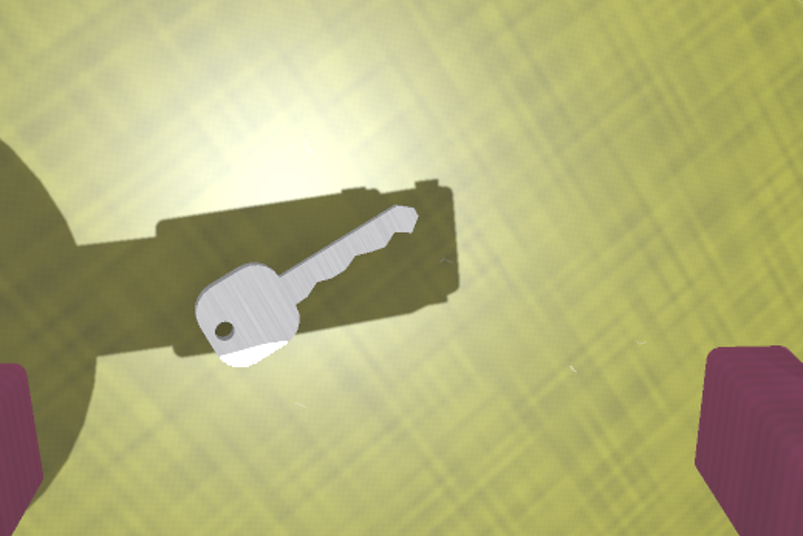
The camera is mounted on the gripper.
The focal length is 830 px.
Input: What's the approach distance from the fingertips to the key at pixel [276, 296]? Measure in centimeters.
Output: 6.1 cm
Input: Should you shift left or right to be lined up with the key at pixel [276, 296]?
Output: left
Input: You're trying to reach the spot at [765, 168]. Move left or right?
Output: right
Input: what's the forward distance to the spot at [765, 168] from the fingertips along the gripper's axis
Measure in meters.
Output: 0.103 m
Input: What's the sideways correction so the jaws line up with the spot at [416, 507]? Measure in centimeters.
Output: right 1.3 cm
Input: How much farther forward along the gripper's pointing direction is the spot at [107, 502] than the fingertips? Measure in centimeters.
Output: 4.7 cm
